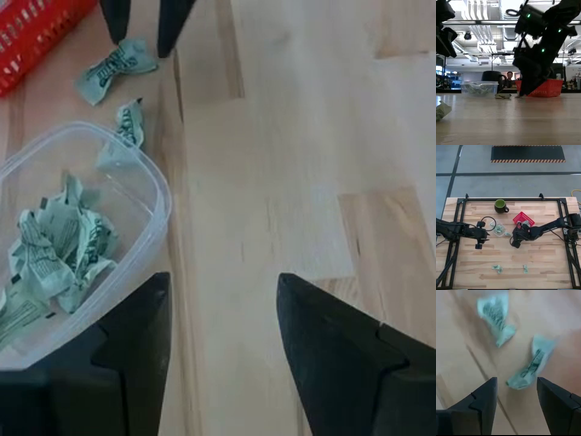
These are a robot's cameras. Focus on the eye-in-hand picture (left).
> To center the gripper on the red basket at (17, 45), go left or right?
left
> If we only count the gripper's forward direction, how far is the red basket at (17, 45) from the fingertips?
20.9 cm
